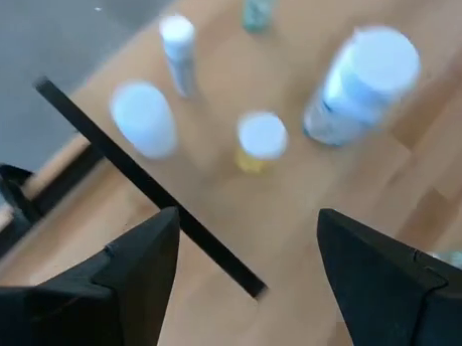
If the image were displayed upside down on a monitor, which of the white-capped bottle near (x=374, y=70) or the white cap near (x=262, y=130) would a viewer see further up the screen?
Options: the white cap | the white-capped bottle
the white cap
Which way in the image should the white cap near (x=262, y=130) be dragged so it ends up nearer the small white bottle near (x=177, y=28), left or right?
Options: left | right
left
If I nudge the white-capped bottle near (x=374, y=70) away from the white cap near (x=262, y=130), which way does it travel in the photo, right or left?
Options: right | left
right
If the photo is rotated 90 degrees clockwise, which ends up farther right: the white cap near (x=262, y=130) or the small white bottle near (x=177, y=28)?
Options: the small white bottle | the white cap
the small white bottle
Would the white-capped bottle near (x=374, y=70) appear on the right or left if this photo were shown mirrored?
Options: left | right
left
